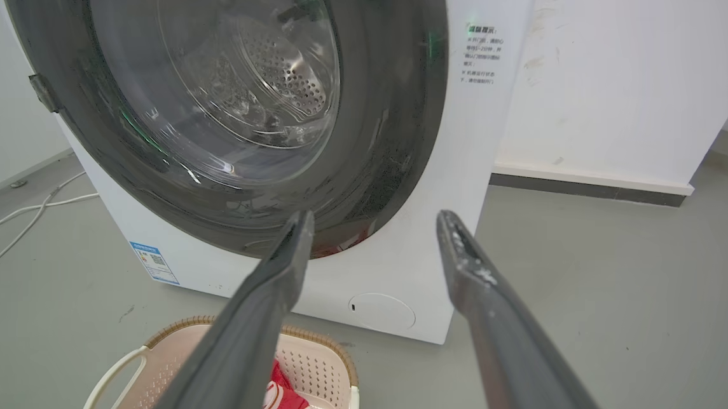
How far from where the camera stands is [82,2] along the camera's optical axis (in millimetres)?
332

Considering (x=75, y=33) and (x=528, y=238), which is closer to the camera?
(x=75, y=33)

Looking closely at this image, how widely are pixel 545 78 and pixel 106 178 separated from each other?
1.000 m

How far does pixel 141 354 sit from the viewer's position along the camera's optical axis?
431 millimetres

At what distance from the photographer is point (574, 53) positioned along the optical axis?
29.58 inches

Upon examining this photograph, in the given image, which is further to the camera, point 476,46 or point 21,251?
point 21,251

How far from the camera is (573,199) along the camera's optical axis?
97.0 centimetres

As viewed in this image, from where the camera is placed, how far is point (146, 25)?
0.379 metres

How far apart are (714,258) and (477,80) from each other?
0.948 meters

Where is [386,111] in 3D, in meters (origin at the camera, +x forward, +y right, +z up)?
(0.283, 0.020, 0.085)

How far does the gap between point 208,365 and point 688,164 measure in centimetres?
119.4

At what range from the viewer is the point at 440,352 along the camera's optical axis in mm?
599

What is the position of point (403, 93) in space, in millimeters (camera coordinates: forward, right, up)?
(265, 33, 95)

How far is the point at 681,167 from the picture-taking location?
2.681ft

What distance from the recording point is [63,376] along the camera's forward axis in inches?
22.00

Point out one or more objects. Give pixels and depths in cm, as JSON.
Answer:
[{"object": "dark skirting", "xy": [588, 188], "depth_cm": 94.4}, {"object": "basket", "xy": [320, 363], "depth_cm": 45.4}]

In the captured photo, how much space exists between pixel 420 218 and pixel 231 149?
29.2 cm

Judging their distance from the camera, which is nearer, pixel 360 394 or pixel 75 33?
pixel 75 33
